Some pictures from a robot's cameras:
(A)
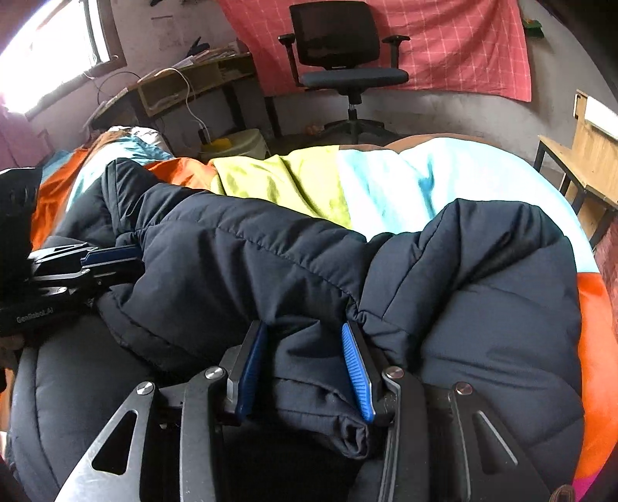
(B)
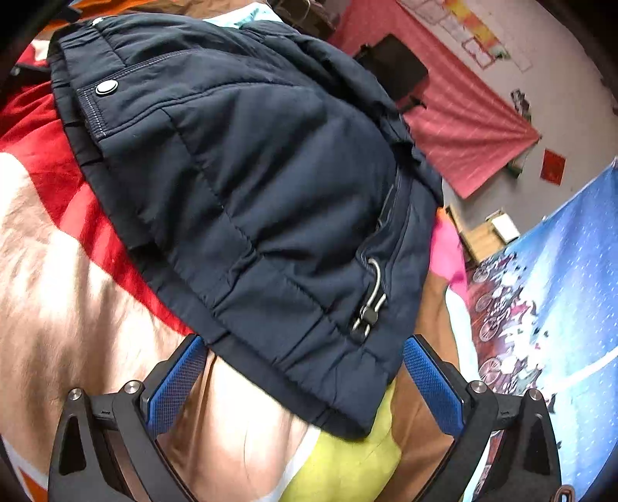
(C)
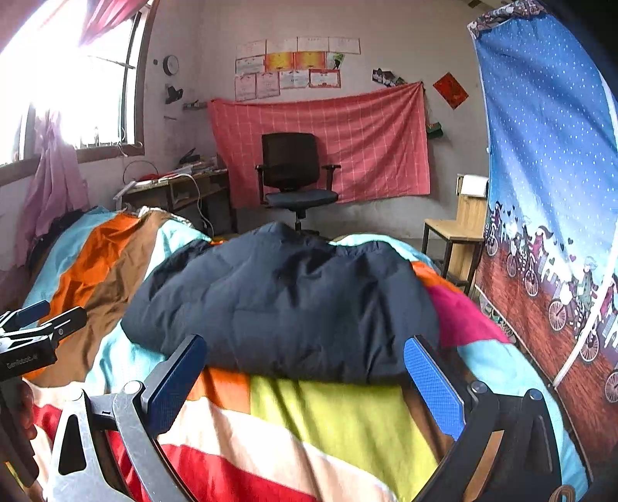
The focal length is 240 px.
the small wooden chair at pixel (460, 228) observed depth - 1141 millimetres.
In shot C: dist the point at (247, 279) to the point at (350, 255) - 186 millimetres.
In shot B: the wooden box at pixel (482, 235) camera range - 1206 millimetres.
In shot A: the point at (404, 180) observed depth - 206 millimetres.
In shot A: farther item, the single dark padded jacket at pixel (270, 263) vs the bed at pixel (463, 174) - The bed.
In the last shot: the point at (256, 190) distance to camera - 1936 millimetres.
